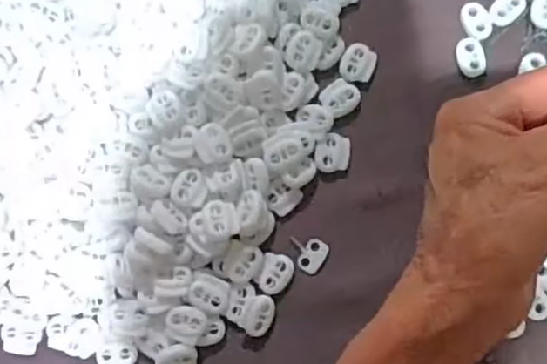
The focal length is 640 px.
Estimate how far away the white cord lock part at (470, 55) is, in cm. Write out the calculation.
Endpoints: (470, 37), (470, 78)
True size ~ 2.3 cm
Size in pixels = 78 - 37 = 41 px
Depth = focal length * true size / size in pixels = 640 * 2.3 / 41 = 35.9 cm
